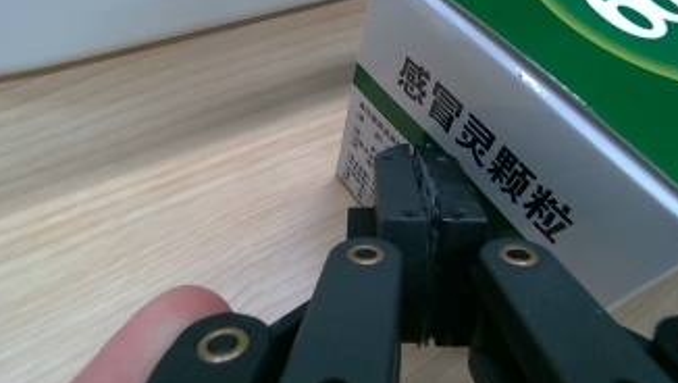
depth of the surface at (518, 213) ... 83 millimeters
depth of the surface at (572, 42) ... 81 millimeters
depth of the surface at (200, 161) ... 145 millimeters
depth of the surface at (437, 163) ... 88 millimeters
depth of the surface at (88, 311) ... 116 millimeters
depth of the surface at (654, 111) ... 73 millimeters
